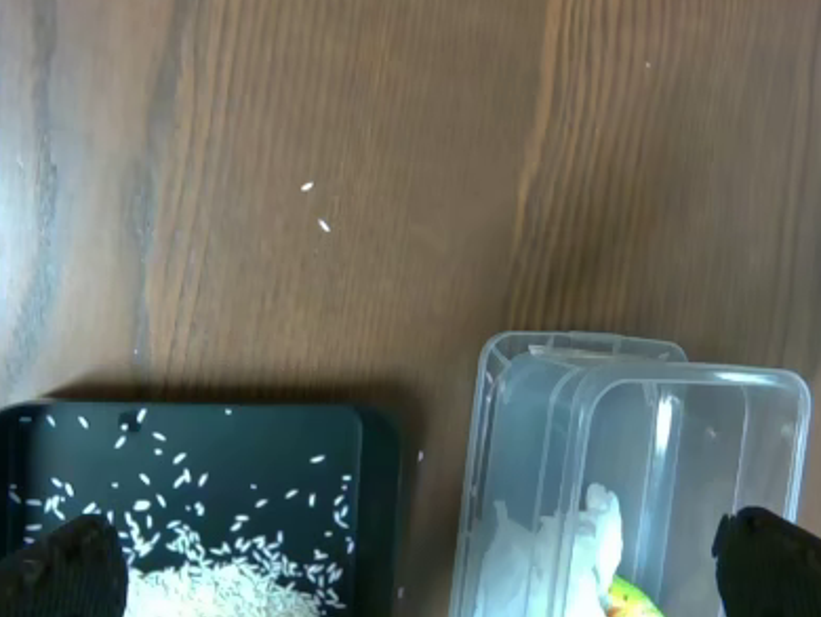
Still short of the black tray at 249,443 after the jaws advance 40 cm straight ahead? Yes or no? No
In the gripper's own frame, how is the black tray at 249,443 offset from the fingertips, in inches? Left by 3.3 in / down by 5.6 in / forward by 8.3 in
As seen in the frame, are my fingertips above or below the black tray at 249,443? Below
